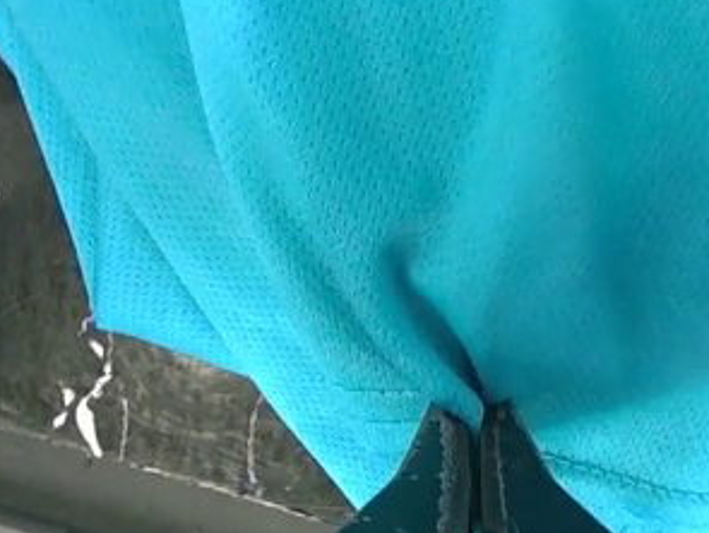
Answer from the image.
depth to the t-shirt located at (503,30) ... 12.2 cm.
farther from viewpoint the spot at (13,253) vs the spot at (414,265) ... The spot at (13,253).
depth of the spot at (416,87) ... 12.7 cm.
camera range to the spot at (330,27) ... 12.5 cm.
camera depth of the spot at (510,54) ... 12.2 cm.
